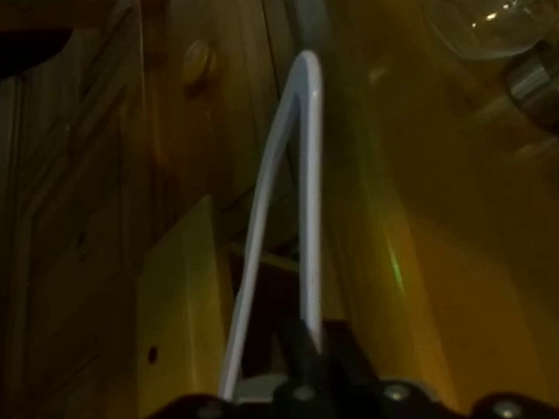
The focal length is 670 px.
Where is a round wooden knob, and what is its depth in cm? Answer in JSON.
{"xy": [199, 62], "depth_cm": 62.9}
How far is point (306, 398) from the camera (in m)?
0.125
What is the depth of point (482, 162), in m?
0.424
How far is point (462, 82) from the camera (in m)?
0.466
